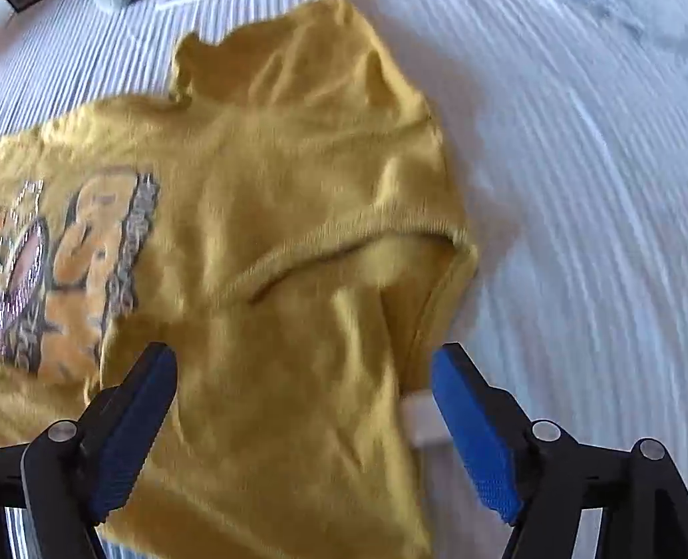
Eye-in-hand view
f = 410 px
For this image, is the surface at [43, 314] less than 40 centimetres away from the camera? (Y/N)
Y
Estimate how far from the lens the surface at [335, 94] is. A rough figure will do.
21 centimetres
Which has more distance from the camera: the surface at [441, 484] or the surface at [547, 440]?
The surface at [441, 484]
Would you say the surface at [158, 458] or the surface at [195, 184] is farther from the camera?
The surface at [195, 184]
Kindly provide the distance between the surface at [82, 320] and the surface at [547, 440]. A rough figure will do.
22 centimetres
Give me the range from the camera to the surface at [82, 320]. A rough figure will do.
19 centimetres
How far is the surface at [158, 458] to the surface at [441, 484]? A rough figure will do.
12 centimetres
